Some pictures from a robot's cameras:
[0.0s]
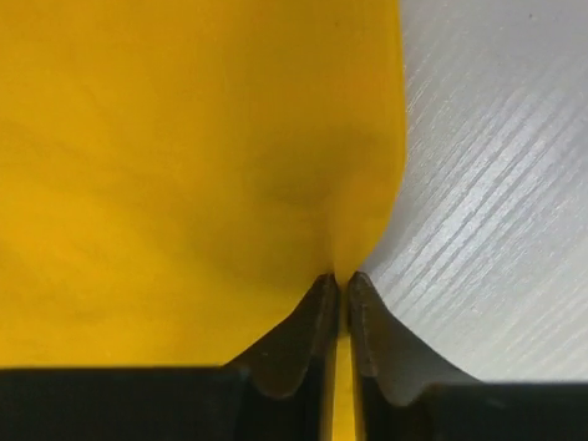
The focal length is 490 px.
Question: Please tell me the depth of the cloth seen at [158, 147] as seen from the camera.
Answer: 5.2 in

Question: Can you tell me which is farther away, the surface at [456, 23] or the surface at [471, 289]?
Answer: the surface at [471, 289]

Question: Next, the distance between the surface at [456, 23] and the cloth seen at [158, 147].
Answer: 3.2 in

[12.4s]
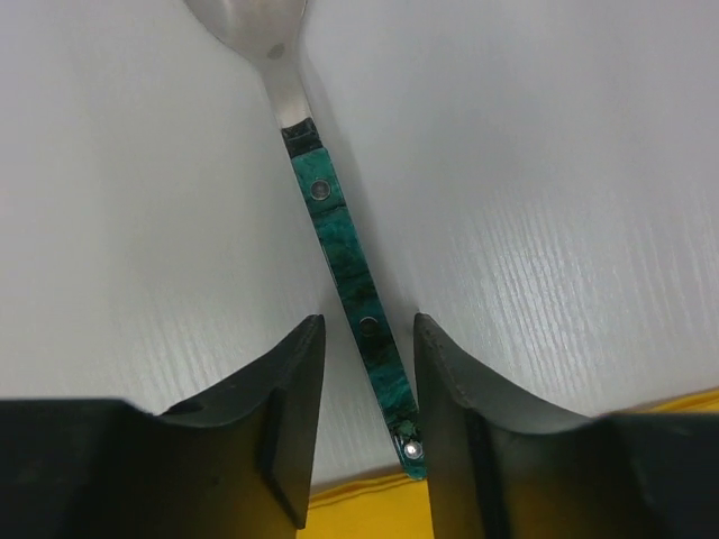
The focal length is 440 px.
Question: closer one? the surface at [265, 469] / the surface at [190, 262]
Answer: the surface at [265, 469]

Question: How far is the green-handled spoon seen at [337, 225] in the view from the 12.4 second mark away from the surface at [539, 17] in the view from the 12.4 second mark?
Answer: 3.5 in

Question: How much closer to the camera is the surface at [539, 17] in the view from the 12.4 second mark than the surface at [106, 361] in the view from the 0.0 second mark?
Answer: 1.5 in

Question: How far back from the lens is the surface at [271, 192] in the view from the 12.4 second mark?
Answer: 5.6 in

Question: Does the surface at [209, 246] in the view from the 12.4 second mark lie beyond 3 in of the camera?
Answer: yes

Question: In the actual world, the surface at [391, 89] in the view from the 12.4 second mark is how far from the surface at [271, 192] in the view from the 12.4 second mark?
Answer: 2.0 in

